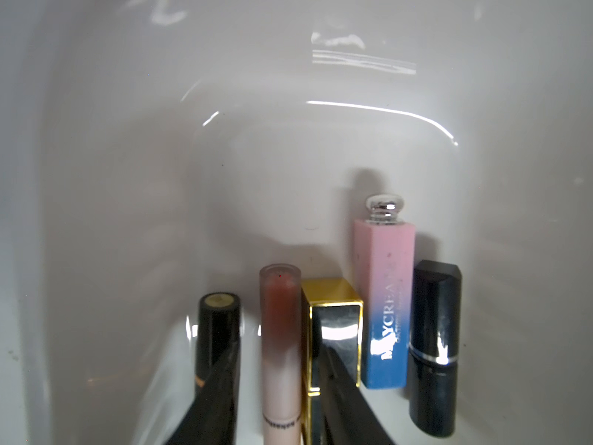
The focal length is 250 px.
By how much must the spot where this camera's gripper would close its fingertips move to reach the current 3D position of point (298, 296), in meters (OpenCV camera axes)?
(0.007, -0.019, 0.011)

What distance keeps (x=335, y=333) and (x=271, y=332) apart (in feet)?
0.09

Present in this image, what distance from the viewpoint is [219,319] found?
0.10m

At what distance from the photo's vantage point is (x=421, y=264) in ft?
0.40

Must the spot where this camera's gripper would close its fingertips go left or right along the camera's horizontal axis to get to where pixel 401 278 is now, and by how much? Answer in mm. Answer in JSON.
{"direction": "right", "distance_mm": 50}

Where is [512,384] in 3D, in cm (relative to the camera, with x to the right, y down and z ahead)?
(9.1, 6.4, 11.3)

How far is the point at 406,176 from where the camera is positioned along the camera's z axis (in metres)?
0.12

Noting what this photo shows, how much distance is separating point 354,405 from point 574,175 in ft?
0.33

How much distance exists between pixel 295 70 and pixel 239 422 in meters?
0.16

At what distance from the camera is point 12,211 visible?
99 mm

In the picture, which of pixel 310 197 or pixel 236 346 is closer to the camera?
pixel 236 346

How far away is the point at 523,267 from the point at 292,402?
0.11 metres

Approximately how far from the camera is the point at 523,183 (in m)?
0.10

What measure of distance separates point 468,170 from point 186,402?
173 mm

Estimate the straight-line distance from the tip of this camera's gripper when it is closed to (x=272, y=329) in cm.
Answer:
1.2

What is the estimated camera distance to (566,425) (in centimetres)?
9.5

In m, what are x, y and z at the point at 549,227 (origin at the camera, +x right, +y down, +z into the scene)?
(0.093, 0.001, 0.099)

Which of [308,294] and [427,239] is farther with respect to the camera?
[427,239]

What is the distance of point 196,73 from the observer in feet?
0.33

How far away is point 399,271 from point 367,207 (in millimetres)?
28

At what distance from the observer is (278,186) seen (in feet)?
0.37

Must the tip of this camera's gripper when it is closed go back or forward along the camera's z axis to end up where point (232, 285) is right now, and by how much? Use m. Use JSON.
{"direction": "forward", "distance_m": 0.022}

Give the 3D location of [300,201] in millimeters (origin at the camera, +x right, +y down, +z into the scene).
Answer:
(2, -9, 115)

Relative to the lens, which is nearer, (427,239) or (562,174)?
(562,174)

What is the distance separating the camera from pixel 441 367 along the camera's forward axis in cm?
12.0
